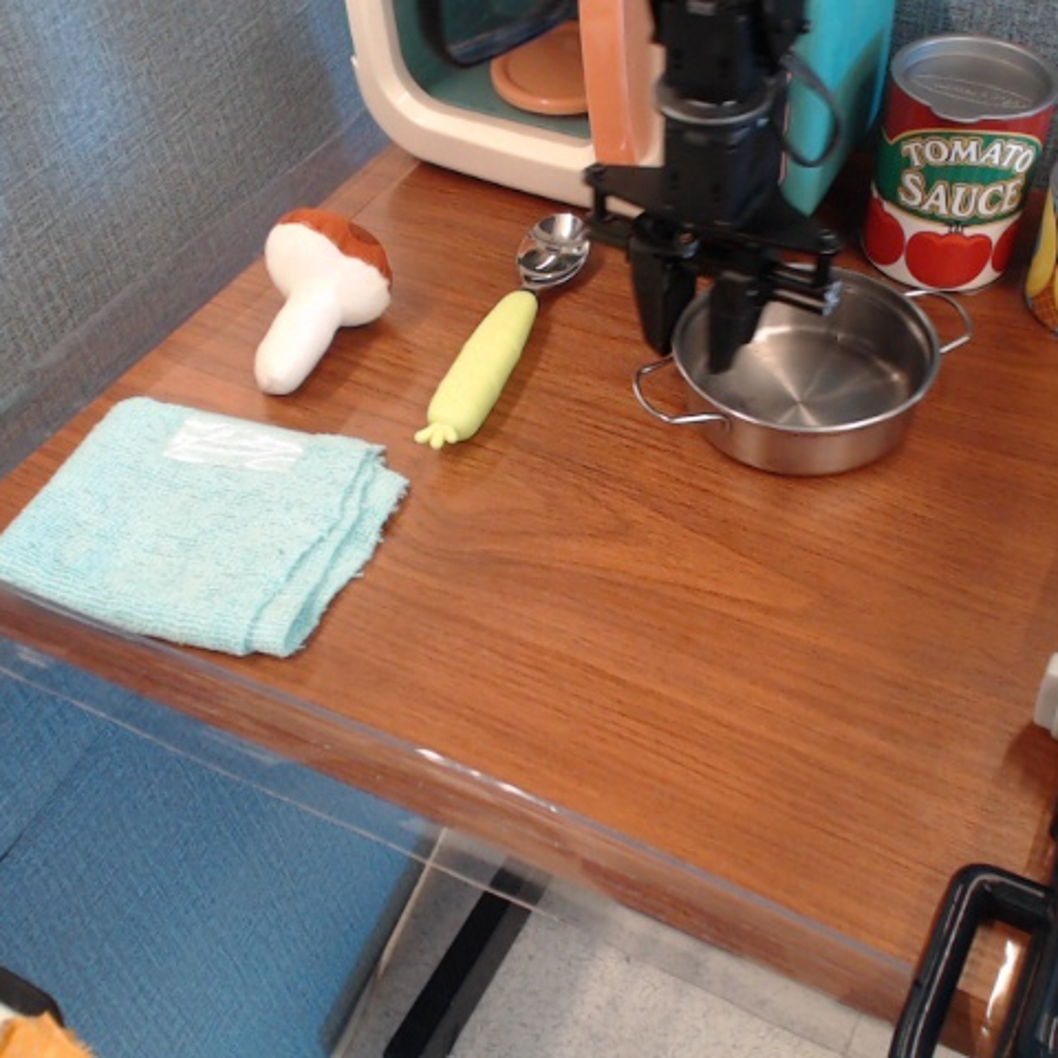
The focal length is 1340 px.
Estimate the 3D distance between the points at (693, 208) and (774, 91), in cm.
4.8
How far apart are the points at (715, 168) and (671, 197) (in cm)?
2.4
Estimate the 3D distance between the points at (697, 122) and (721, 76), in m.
0.016
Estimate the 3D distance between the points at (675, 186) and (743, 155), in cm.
2.8
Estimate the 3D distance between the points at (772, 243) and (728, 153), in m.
0.037
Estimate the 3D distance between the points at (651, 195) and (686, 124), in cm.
5.0
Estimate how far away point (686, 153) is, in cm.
45.9
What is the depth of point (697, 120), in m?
0.437
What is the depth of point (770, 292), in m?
0.489
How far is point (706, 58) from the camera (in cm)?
43.0
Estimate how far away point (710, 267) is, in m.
0.496
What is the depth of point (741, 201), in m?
0.471
